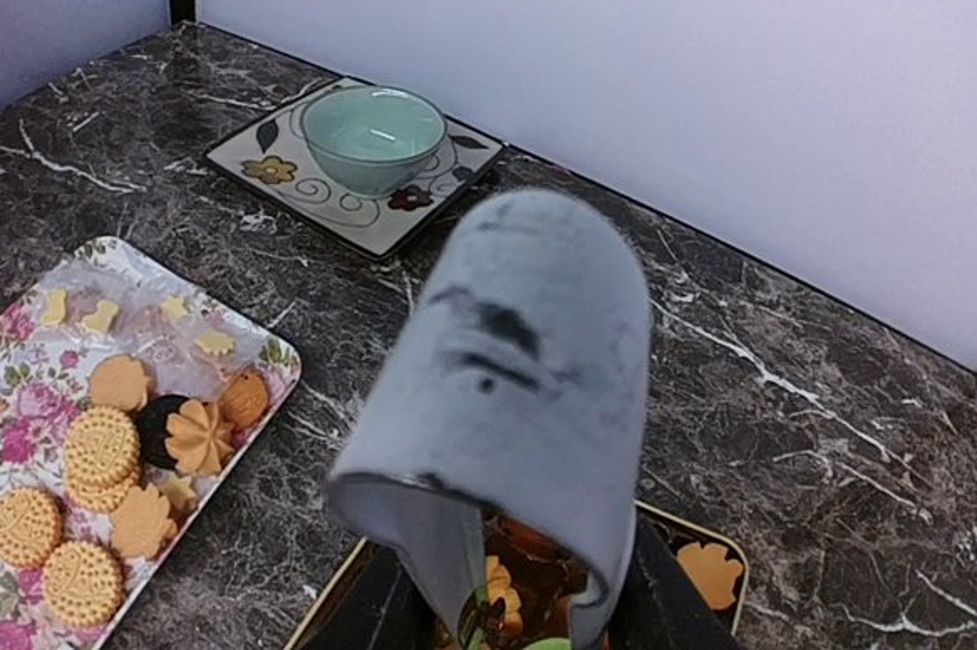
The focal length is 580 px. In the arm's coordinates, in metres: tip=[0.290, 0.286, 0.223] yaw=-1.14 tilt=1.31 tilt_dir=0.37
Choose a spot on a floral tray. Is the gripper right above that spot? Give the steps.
Floral tray: at (46, 361)
Where the gripper would land: (522, 541)
Error right in the picture ≈ -0.273 m
Error up in the picture ≈ 0.129 m
Picture right, in the arm's axes = (cos(yaw), sin(yaw)) = (cos(-1.14), sin(-1.14)) = (0.418, -0.909)
Picture up, in the arm's axes = (-sin(yaw), cos(yaw)) = (0.909, 0.418)
Move = error right · picture right + error up · picture up = -0.273 · (0.418, -0.909) + 0.129 · (0.909, 0.418) = (0.003, 0.302) m
Goal = tip + move = (0.290, 0.286) + (0.003, 0.302) = (0.293, 0.588) m
Distance to move = √(0.003² + 0.302²) = 0.302 m
Lined up (within 0.02 m)? 0.302 ≥ 0.02, so no
